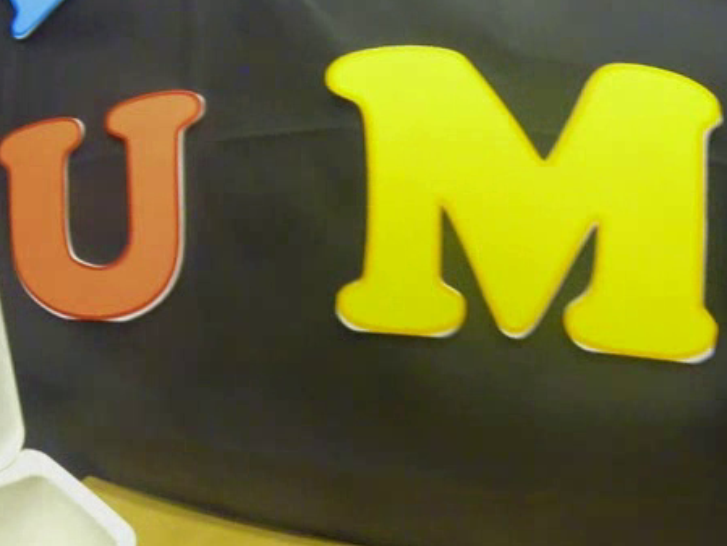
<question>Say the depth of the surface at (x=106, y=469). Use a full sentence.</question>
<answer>Seen from the camera, the surface at (x=106, y=469) lies at a depth of 0.590 meters.</answer>
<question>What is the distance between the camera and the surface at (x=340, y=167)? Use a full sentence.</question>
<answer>The z-distance from the camera to the surface at (x=340, y=167) is 0.472 meters.</answer>
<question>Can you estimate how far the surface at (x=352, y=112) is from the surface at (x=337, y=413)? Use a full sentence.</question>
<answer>As the crow flies, the surface at (x=337, y=413) to the surface at (x=352, y=112) is 0.330 meters.</answer>
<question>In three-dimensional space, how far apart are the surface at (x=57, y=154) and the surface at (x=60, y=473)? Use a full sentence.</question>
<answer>The distance from the surface at (x=57, y=154) to the surface at (x=60, y=473) is 0.456 meters.</answer>
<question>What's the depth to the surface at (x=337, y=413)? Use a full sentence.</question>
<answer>The surface at (x=337, y=413) has a depth from the camera of 0.490 meters.</answer>
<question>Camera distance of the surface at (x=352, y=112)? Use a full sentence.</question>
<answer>The photo places the surface at (x=352, y=112) at a depth of 0.467 meters.</answer>
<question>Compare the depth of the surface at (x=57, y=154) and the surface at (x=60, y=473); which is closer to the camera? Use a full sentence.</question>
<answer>The nearer to the camera, of the surface at (x=57, y=154) and the surface at (x=60, y=473), is the surface at (x=60, y=473).</answer>
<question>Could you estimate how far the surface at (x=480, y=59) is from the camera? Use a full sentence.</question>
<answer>From where the picture was taken, the surface at (x=480, y=59) is about 0.438 meters away.</answer>
